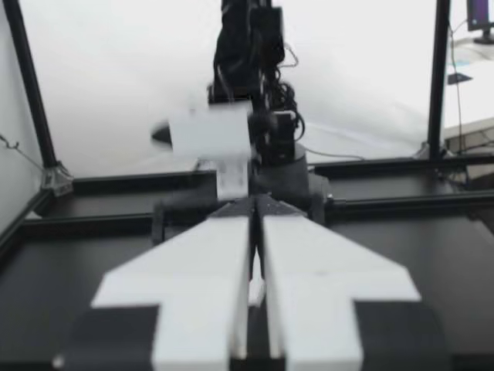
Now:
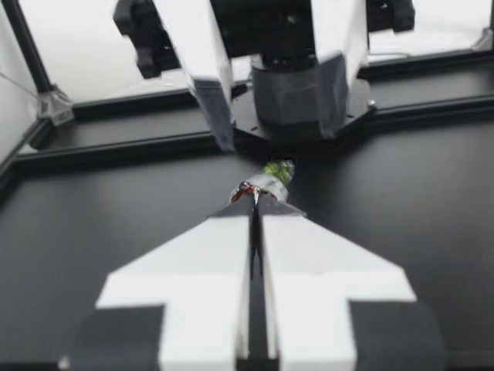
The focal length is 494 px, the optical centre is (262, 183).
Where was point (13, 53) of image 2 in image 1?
[28, 133]
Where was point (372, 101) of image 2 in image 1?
[330, 195]
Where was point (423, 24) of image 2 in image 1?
[374, 135]
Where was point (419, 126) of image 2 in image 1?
[366, 218]
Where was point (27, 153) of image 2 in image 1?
[33, 219]
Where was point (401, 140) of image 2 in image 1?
[351, 228]
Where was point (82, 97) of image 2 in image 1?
[81, 173]
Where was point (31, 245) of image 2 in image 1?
[37, 297]
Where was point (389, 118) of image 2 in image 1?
[343, 210]
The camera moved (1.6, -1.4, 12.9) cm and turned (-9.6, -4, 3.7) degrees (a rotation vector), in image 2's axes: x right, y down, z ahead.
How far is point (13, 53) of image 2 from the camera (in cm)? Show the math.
Match in image 1: (28, 133)
Lens distortion: small
Without the rotation = (28, 133) rotated by (9.6, 4, -3.7) degrees = (58, 64)
Disparity in x = 58 - 13 = 45 px
Pixels from centre = 58 - 262 = -204 px
Depth = (focal length · move right - pixels from centre · move ahead) / disparity = (494 · 1.6 - (-204) · 12.9) / 45 = (790.4 - (-2631.6)) / 45 = 3422 / 45 = 76.0 cm
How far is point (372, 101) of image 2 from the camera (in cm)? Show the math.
Match in image 1: (330, 195)
Lens distortion: small
Without the rotation = (330, 195) rotated by (9.6, 4, -3.7) degrees = (364, 106)
Disparity in x = 364 - 372 = -8 px, too small to triangulate
Estimated depth ≈ 63.3 cm
